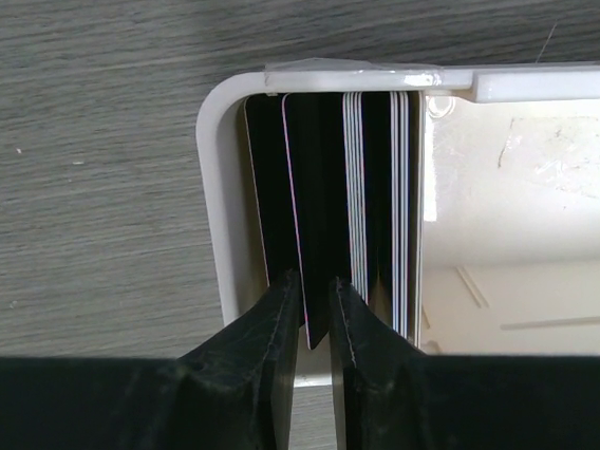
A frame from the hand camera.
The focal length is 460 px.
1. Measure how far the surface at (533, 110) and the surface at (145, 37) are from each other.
147 mm.
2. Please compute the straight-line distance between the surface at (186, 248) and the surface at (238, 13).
96 mm.
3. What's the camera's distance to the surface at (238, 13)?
162 mm.
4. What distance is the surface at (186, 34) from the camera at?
165 mm.
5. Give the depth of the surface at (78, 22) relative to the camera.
163 mm.
